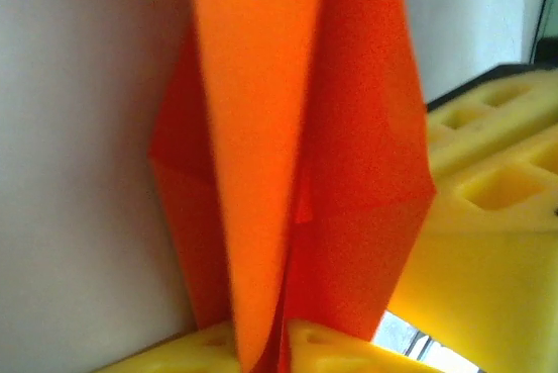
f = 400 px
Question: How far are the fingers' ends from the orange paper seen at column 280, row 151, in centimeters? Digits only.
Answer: 5.0

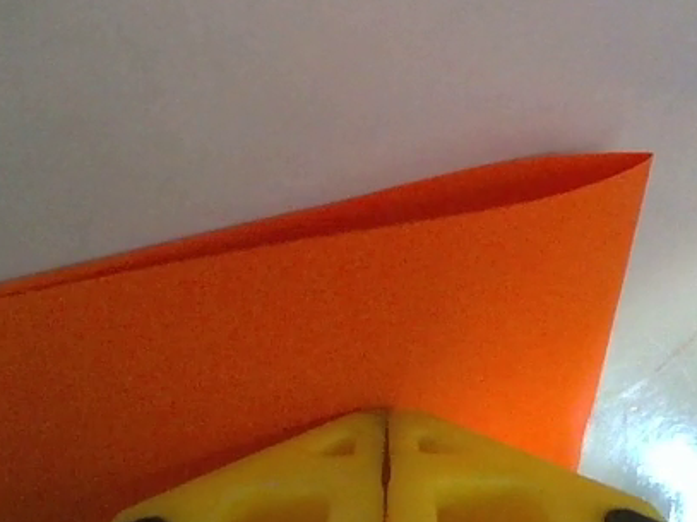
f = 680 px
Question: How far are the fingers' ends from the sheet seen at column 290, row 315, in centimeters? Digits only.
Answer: 2.7

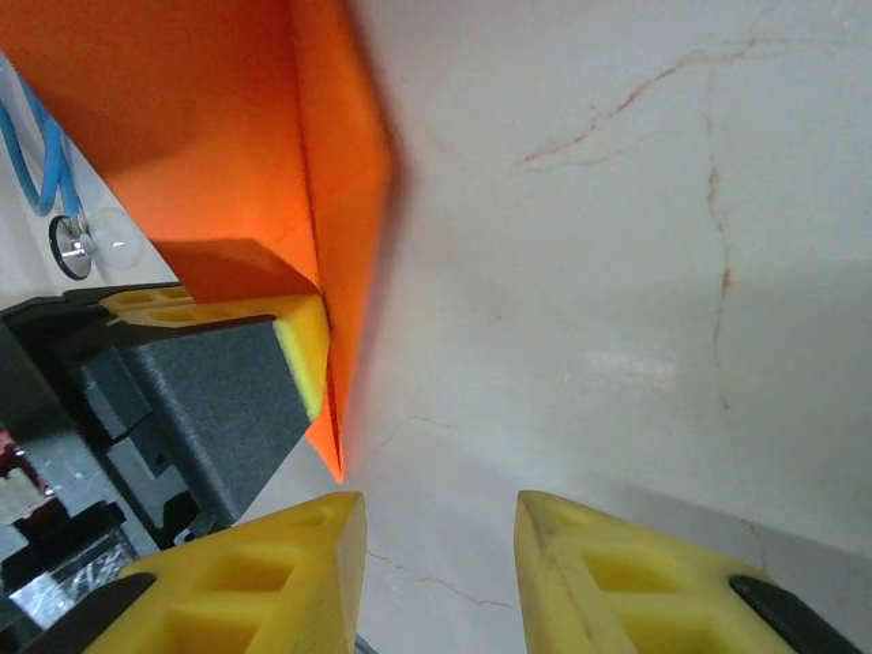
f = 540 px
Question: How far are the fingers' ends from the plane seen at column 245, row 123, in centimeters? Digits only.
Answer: 10.4

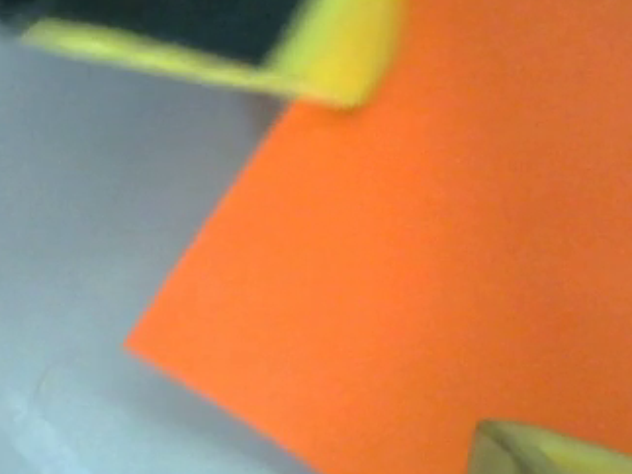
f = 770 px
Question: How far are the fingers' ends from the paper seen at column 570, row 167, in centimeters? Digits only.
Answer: 8.9

